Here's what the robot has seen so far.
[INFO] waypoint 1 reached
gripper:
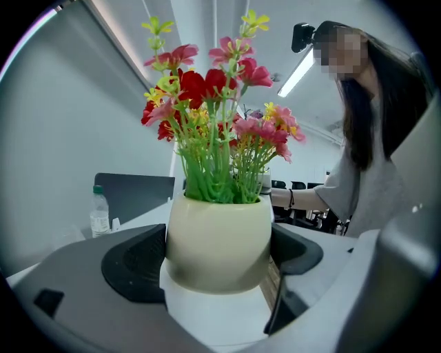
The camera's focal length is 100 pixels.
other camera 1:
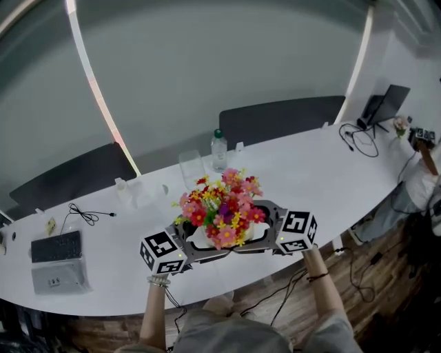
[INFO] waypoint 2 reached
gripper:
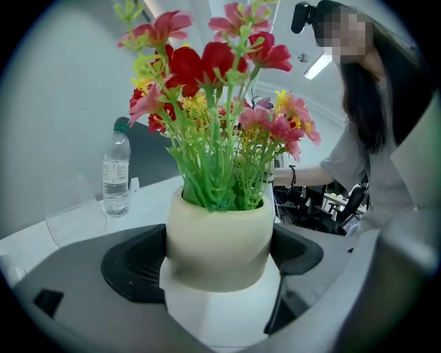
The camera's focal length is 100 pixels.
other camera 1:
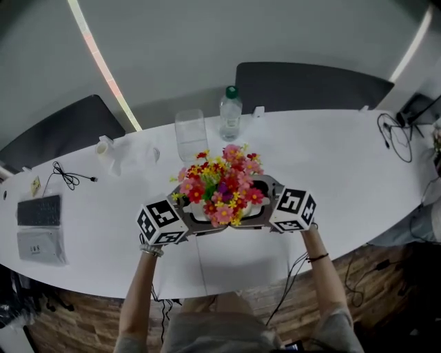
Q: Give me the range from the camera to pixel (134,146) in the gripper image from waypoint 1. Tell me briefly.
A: Maybe 27.3 in.
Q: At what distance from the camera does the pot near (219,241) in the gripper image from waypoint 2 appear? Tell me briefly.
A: 2.2 in from the camera.
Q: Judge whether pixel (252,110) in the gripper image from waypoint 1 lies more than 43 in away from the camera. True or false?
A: True
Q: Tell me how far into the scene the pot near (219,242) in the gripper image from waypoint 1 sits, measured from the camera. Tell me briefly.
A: Around 2.2 in.
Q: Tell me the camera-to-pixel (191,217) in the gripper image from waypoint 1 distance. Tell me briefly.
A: Somewhere near 2.4 in.
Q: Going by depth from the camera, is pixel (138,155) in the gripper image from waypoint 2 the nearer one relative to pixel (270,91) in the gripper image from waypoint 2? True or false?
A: True
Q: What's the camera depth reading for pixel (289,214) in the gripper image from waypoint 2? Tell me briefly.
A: It's roughly 76.6 in from the lens.
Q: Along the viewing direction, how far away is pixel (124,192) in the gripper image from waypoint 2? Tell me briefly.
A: I'd estimate 7.9 in.
